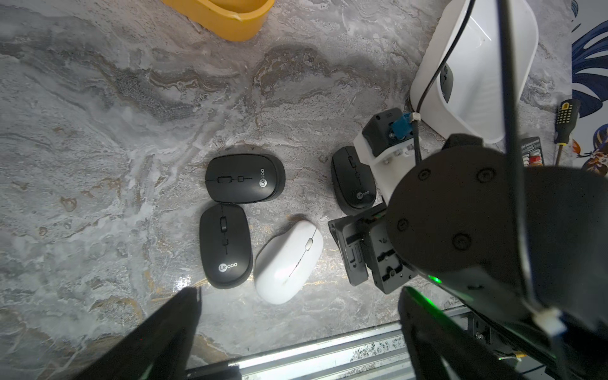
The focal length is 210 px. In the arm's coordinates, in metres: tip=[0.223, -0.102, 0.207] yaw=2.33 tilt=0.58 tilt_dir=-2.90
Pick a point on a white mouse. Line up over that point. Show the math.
White mouse: pixel (286, 262)
Where the gripper would land: (254, 225)
Error right in the image ≈ 0.036 m
Error up in the image ≈ -0.039 m
Image right, in the arm's axes = (cos(yaw), sin(yaw)) = (cos(2.33), sin(2.33)) = (-0.688, 0.725)
Image up, in the arm's axes = (-sin(yaw), cos(yaw)) = (-0.725, -0.688)
Move = error right · image right + error up · image up = 0.036 · (-0.688, 0.725) + (-0.039) · (-0.725, -0.688) = (0.004, 0.053) m
Goal = tip + move = (0.223, -0.102) + (0.004, 0.053) = (0.227, -0.049) m
Length of the move = √(0.004² + 0.053²) = 0.053 m
Lined up before the move (within 0.02 m)? 0.053 ≥ 0.02, so no
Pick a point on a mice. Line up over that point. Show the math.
Mice: pixel (243, 178)
Where the gripper would land: (254, 225)
Error right in the image ≈ -0.016 m
Error up in the image ≈ 0.058 m
Image right, in the arm's axes = (cos(yaw), sin(yaw)) = (cos(2.33), sin(2.33)) = (-0.688, 0.725)
Image up, in the arm's axes = (-sin(yaw), cos(yaw)) = (-0.725, -0.688)
Move = error right · image right + error up · image up = -0.016 · (-0.688, 0.725) + 0.058 · (-0.725, -0.688) = (-0.031, -0.052) m
Goal = tip + move = (0.223, -0.102) + (-0.031, -0.052) = (0.192, -0.154) m
Length of the move = √((-0.031)² + (-0.052)²) = 0.061 m
Lined up before the move (within 0.02 m)? 0.061 ≥ 0.02, so no
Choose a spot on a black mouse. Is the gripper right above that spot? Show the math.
Black mouse: pixel (226, 255)
Where the gripper would land: (254, 225)
Error right in the image ≈ -0.035 m
Error up in the image ≈ -0.025 m
Image right, in the arm's axes = (cos(yaw), sin(yaw)) = (cos(2.33), sin(2.33)) = (-0.688, 0.725)
Image up, in the arm's axes = (-sin(yaw), cos(yaw)) = (-0.725, -0.688)
Move = error right · image right + error up · image up = -0.035 · (-0.688, 0.725) + (-0.025) · (-0.725, -0.688) = (0.042, -0.008) m
Goal = tip + move = (0.223, -0.102) + (0.042, -0.008) = (0.265, -0.110) m
Length of the move = √(0.042² + (-0.008)²) = 0.043 m
Lined up (within 0.02 m)? 0.043 ≥ 0.02, so no
